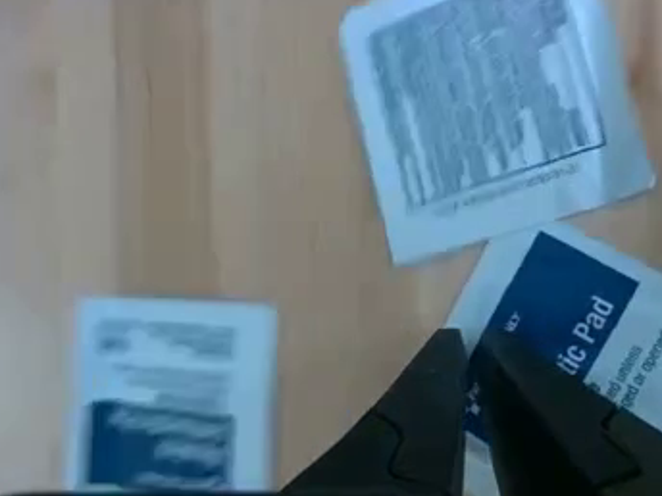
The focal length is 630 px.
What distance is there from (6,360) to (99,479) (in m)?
0.04

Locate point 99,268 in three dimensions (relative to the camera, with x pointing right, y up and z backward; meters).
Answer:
(-0.050, -0.005, -0.148)

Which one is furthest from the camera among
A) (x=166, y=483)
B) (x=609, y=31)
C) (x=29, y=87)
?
(x=29, y=87)

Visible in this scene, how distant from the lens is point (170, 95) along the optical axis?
0.14m

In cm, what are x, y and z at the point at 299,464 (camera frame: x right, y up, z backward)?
(-0.6, -4.2, -12.2)

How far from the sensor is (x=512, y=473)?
0.09 m

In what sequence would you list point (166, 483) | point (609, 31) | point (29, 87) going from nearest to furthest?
point (609, 31)
point (166, 483)
point (29, 87)

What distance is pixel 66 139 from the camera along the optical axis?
15.5 centimetres

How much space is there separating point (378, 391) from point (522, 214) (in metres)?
0.04

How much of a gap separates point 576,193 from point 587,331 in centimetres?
2.3

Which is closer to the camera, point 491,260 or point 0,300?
point 491,260

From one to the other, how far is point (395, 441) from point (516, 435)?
1.13 inches

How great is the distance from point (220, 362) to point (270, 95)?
0.06 m

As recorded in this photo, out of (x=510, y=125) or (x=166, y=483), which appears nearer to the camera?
(x=510, y=125)

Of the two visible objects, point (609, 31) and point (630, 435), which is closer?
point (630, 435)

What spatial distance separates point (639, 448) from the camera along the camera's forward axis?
6.3 centimetres

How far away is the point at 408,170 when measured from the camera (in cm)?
11.4

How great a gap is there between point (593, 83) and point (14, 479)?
0.15 m

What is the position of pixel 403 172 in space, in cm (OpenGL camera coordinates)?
(1.3, 1.4, -11.4)

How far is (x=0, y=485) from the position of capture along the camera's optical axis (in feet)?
0.53

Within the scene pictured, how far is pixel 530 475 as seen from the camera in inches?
3.27

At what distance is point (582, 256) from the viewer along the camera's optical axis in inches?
3.85

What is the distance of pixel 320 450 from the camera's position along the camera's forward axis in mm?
120
